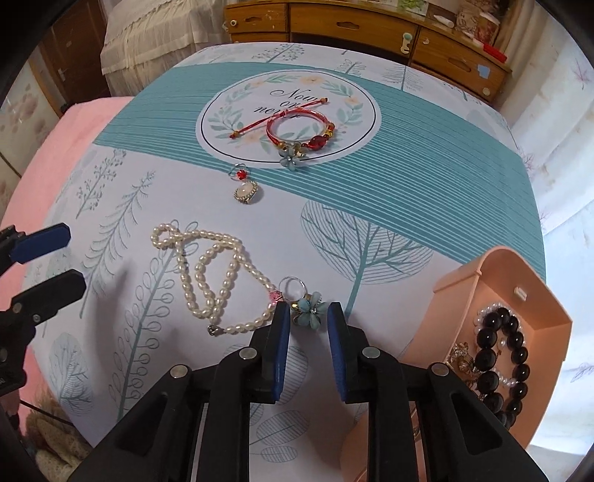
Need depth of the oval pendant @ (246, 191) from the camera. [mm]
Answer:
~162 mm.
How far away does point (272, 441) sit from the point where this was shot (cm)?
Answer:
~10.6 cm.
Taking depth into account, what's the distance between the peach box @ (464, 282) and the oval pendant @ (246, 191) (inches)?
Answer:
~6.2 in.
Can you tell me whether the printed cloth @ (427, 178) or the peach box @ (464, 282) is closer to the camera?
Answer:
The peach box.
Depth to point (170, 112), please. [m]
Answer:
~0.219 m.
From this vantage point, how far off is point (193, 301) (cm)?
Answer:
~13.8 cm.
